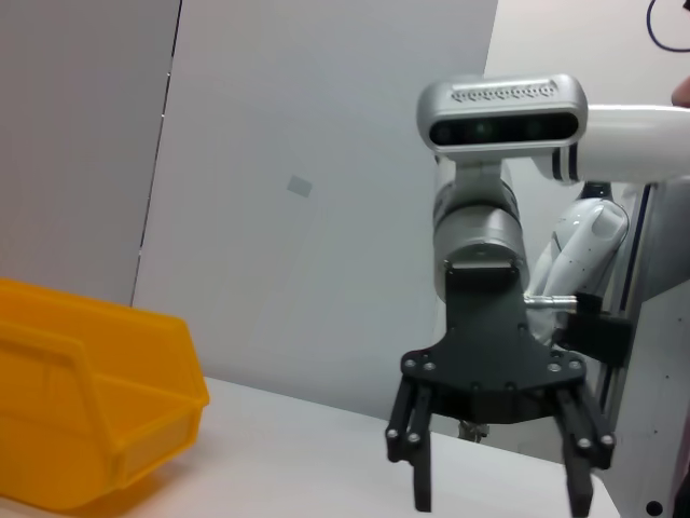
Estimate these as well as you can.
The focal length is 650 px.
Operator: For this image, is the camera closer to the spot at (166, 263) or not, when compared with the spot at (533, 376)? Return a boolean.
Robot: false
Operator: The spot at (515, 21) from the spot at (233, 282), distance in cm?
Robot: 178.0
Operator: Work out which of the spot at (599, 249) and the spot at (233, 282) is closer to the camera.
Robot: spot at (233, 282)
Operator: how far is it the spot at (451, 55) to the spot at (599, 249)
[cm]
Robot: 123.9
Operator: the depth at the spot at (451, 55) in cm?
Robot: 82.0
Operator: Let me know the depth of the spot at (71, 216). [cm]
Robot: 71.9
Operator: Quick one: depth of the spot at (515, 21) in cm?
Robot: 225.0
